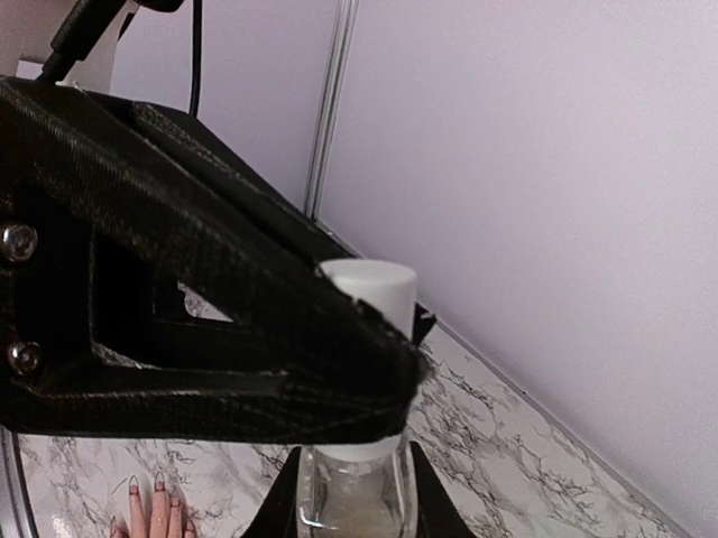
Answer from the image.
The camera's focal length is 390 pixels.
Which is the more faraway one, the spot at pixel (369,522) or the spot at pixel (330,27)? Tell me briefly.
The spot at pixel (330,27) is the more distant one.
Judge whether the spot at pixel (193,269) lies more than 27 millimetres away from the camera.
yes
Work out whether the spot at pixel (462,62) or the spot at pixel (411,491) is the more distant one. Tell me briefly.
The more distant is the spot at pixel (462,62).
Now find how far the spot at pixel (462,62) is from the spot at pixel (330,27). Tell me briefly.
Roughly 334 millimetres.
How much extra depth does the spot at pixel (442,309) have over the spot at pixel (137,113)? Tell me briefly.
652 millimetres.
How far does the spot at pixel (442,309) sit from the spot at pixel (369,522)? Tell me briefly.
Roughly 691 millimetres.
